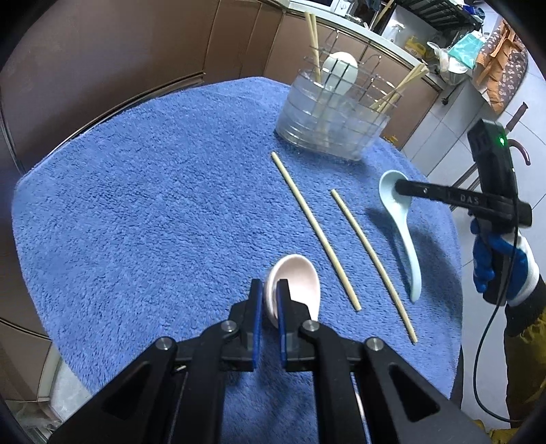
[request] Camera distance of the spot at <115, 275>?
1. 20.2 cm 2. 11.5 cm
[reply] 2. 11.5 cm
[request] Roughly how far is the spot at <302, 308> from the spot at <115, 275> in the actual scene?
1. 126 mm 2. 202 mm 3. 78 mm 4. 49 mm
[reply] 1. 126 mm
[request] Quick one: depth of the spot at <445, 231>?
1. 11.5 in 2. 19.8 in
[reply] 1. 11.5 in
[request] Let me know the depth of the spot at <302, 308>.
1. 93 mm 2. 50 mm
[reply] 1. 93 mm
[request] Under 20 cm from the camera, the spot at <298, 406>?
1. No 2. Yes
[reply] 2. Yes
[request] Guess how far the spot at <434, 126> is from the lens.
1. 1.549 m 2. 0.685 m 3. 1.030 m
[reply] 2. 0.685 m
